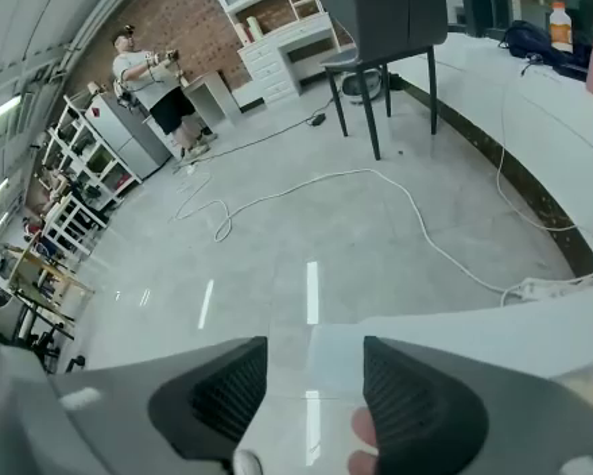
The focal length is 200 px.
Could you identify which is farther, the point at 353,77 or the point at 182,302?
the point at 353,77

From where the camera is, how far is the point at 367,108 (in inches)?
25.56

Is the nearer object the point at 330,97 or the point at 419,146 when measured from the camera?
the point at 419,146

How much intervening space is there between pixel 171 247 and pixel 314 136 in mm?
1130

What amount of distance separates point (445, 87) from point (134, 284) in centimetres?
204.9

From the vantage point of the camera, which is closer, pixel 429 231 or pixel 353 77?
pixel 429 231

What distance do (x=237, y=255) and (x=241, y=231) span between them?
0.452 ft

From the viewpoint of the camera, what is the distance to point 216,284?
0.766 m

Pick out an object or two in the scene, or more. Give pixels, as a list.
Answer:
- white flat panel (514, 312)

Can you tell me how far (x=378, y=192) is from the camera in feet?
2.333

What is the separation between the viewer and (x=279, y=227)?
0.815 m

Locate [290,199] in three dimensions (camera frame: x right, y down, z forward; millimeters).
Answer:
(-28, -175, 906)

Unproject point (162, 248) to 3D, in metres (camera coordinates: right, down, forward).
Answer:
(-0.854, 0.073, 1.164)

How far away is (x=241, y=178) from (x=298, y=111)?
1.034 meters

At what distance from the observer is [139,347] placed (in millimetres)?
733

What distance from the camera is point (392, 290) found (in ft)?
1.580

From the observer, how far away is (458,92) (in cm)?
60.2

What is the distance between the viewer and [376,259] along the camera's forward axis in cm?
55.5
